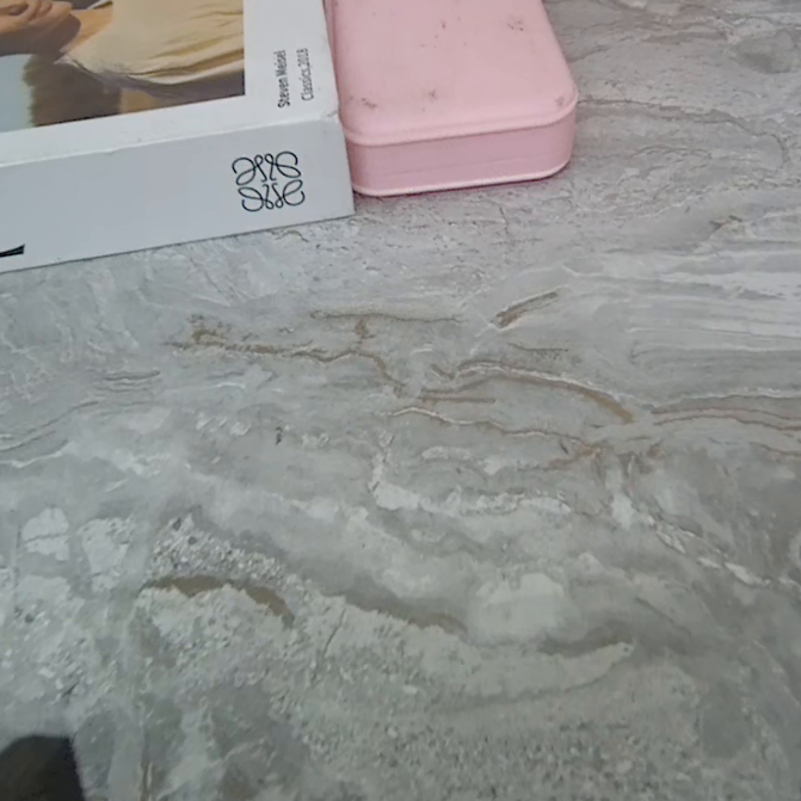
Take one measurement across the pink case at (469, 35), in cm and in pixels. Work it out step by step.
Actual size ≈ 8.6 cm
Opposite edges: (333, 52), (551, 26)
Size in the image = √((551 - 333)² + (52 - 26)²) = 220 px
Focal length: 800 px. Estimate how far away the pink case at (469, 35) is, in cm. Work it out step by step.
Distance = focal length · actual size / size in the image = 800 · 8.6 / 220 = 31.3 cm
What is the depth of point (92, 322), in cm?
26.2
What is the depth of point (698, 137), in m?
0.314
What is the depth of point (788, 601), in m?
0.192
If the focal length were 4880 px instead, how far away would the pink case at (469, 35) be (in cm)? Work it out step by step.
Distance = focal length · actual size / size in the image = 4880 · 8.6 / 220 = 190.8 cm
